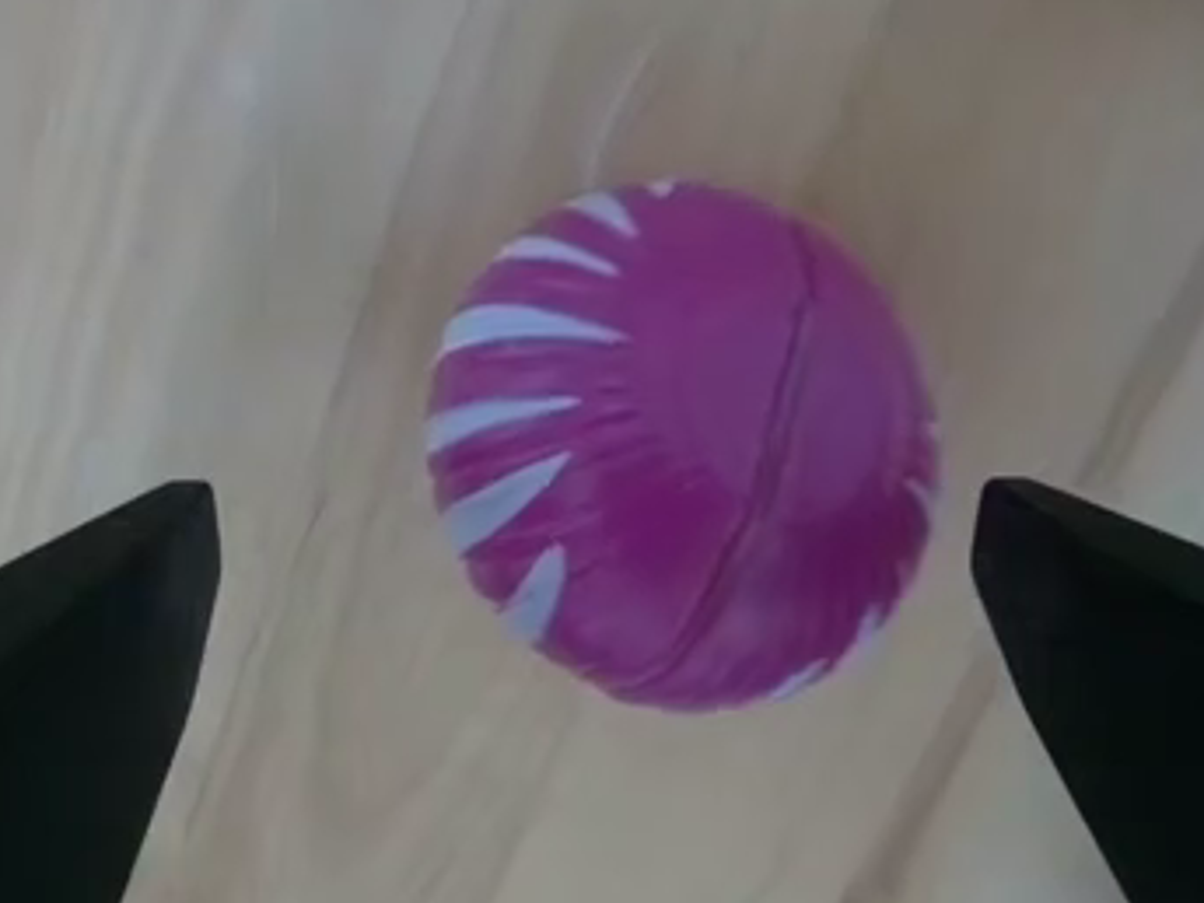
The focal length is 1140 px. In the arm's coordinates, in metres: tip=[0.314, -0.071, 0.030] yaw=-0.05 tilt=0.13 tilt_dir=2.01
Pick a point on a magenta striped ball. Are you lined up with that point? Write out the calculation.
Magenta striped ball: at (684, 432)
Spot straight below the gripper: (607, 541)
Gap right in the picture ~ 0.006 m
Gap up in the picture ~ 0.012 m
Picture right, in the arm's axes = (cos(yaw), sin(yaw)) = (cos(-0.05), sin(-0.05)) = (0.999, -0.050)
Picture up, in the arm's axes = (-sin(yaw), cos(yaw)) = (0.050, 0.999)
Move = gap right * picture right + gap up * picture up = 0.006 * (0.999, -0.050) + 0.012 * (0.050, 0.999) = (0.007, 0.012) m
New position = tip + move = (0.314, -0.071) + (0.007, 0.012) = (0.321, -0.059) m
Length of the move = sqrt(0.007**2 + 0.012**2) = 0.014 m
Lined up (within 0.02 m)? 0.014 < 0.02, so yes
